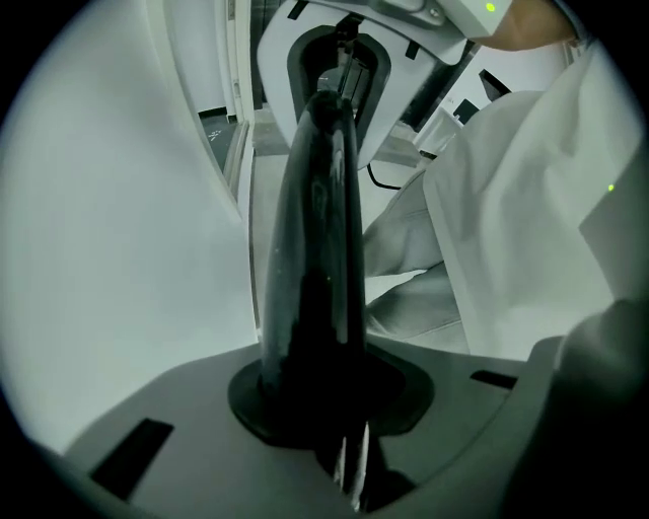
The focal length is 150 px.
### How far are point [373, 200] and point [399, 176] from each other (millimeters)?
576 mm

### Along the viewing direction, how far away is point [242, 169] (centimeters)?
88.4 cm

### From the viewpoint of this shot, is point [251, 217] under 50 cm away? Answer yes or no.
no

